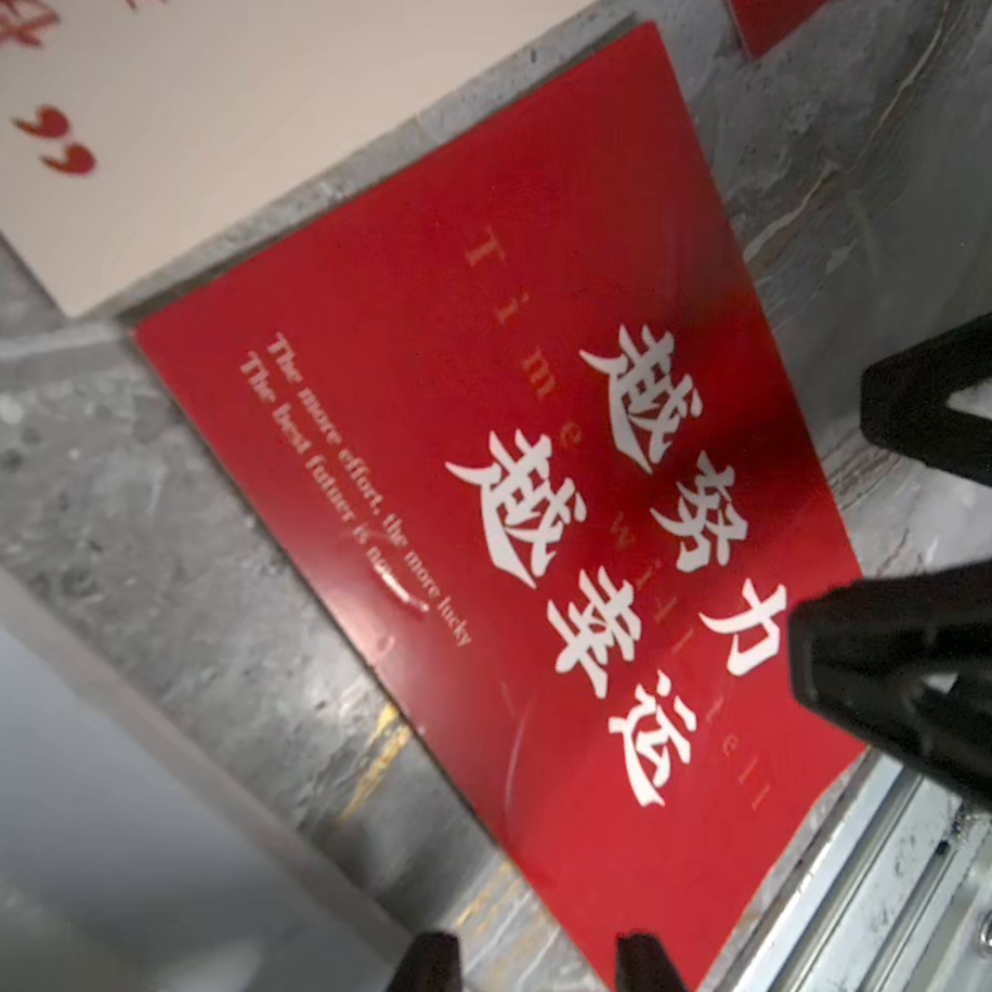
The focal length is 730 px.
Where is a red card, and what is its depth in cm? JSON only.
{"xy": [485, 390], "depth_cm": 11.0}
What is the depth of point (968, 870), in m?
0.201
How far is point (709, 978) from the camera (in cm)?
15.0
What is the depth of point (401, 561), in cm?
10.5
